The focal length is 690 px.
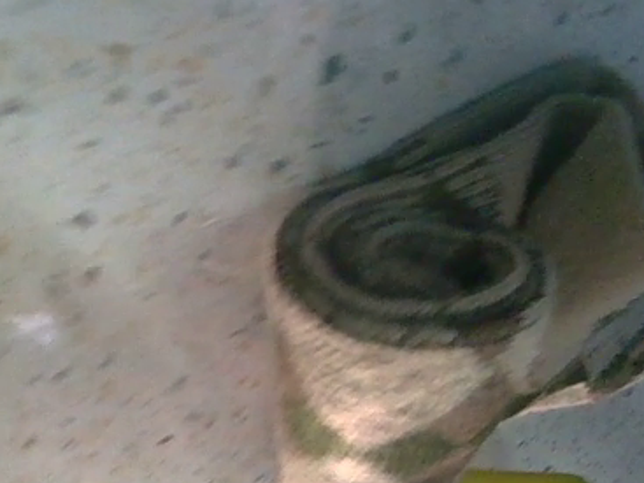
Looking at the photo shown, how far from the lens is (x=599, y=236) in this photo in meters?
0.114

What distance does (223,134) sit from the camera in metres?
0.095

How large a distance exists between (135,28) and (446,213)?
52mm

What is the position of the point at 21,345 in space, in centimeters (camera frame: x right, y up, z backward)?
(-4.4, -1.5, -10.0)

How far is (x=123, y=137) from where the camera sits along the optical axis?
89 millimetres

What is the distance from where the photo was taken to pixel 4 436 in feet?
0.355

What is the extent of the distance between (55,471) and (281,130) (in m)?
0.073

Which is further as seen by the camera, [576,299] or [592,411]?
[592,411]

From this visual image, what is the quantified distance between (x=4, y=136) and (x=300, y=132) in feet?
0.130

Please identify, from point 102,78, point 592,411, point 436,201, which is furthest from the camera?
point 592,411

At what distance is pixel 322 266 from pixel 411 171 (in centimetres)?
2.5

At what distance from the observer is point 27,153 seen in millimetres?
84

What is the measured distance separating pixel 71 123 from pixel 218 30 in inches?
0.84

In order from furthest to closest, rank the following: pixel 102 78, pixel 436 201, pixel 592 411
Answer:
pixel 592 411 > pixel 436 201 > pixel 102 78

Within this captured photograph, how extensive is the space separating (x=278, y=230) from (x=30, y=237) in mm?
35

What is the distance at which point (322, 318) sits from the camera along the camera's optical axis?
90 mm

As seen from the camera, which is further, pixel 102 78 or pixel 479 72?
pixel 479 72

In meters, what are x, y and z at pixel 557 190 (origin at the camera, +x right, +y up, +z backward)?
(0.040, 0.008, -0.116)

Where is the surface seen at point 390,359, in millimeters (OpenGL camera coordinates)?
(9, -15, -87)

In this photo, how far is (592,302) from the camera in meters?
0.115

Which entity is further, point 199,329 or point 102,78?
point 199,329

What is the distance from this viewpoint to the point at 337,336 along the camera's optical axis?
0.291ft

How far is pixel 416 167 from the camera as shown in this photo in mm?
110
